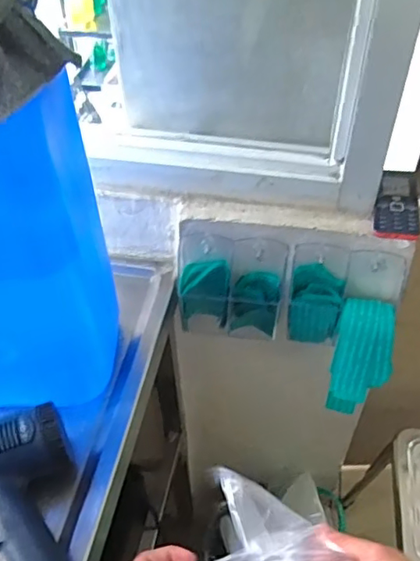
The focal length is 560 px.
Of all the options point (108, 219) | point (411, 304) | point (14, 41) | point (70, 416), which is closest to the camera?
point (14, 41)

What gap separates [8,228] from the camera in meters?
0.443

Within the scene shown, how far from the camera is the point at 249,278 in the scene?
27.86 inches

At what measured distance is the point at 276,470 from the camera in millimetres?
1092

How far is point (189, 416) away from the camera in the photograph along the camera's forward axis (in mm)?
1041

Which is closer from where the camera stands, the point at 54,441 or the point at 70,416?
the point at 54,441

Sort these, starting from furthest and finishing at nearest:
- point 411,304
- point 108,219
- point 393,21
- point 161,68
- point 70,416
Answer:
point 411,304, point 108,219, point 161,68, point 70,416, point 393,21

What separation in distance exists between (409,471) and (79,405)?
672 mm

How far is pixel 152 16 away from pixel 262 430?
0.708 m

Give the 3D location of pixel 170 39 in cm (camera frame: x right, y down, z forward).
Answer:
(-4.4, -27.4, 65.4)

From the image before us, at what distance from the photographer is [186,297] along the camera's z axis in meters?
0.724

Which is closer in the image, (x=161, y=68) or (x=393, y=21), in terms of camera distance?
(x=393, y=21)

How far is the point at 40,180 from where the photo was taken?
432 mm

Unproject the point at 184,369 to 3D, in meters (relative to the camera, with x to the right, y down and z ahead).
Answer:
(-0.044, 0.157, 0.978)

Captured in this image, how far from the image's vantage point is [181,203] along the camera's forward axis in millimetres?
712

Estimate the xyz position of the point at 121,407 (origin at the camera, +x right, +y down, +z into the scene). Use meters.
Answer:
(-0.100, 0.143, 0.629)

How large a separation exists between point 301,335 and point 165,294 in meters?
0.189

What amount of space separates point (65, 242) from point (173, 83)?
0.297 meters

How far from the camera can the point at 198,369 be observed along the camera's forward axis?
97.0 cm

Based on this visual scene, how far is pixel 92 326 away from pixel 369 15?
1.345ft

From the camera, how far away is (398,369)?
3.747 ft

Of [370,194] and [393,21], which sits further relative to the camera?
[370,194]

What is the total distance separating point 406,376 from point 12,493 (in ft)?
2.894
